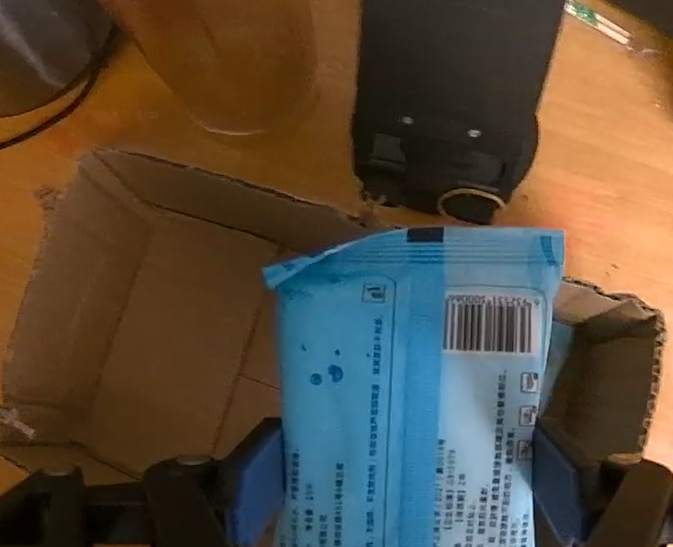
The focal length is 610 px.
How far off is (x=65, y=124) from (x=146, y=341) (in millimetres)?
129

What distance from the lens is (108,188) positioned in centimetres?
23.5

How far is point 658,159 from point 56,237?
0.271m

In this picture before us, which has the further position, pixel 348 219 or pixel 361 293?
pixel 348 219

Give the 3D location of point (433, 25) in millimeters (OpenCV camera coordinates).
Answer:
(29, -78, 180)

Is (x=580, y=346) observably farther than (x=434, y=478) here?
Yes

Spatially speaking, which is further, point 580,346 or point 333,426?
point 580,346

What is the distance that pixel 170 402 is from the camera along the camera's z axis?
253 mm

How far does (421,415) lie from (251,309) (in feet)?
0.477

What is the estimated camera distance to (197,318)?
0.260 metres

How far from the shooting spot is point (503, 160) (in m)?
0.217

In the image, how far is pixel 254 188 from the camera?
0.717 feet

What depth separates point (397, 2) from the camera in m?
0.177

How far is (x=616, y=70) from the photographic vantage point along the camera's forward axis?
279 millimetres

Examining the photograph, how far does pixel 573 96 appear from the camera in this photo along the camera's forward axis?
0.277 meters

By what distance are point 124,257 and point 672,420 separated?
257 mm

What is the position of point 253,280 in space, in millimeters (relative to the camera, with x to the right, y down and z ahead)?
(-36, 3, 261)

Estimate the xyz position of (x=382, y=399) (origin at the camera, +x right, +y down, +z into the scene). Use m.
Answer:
(0.009, 0.026, 0.126)

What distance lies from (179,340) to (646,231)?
21.8 cm

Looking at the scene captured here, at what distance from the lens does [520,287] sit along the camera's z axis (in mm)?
123

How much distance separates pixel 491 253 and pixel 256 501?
0.223 feet
